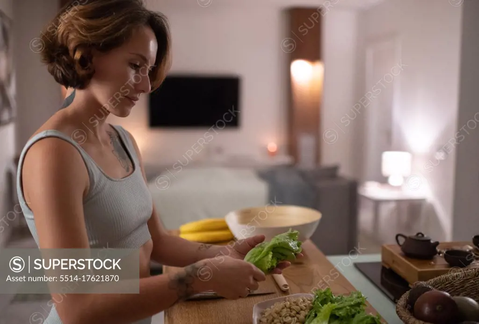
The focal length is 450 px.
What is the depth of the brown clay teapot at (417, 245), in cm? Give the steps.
Endpoints: (395, 240), (439, 242)
True size ≈ 12.4 cm
Apparent size = √((439 - 395)² + (242 - 240)²) = 44 px
Depth = focal length · true size / apparent size = 450 · 12.4 / 44 = 126.8 cm
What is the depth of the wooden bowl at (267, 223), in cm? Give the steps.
Endpoints: (224, 219), (320, 220)
True size ≈ 32.5 cm
Apparent size = √((320 - 224)² + (220 - 219)²) = 96 px
Depth = focal length · true size / apparent size = 450 · 32.5 / 96 = 152.3 cm
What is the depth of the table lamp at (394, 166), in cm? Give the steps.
Endpoints: (396, 150), (396, 186)
True size ≈ 33.3 cm
Apparent size = 186 - 150 = 36 px
Depth = focal length · true size / apparent size = 450 · 33.3 / 36 = 416.2 cm
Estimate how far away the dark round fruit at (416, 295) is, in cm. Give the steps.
Endpoints: (431, 286), (409, 309)
True size ≈ 6.2 cm
Apparent size = √((431 - 409)² + (309 - 286)²) = 32 px
Depth = focal length · true size / apparent size = 450 · 6.2 / 32 = 87.2 cm
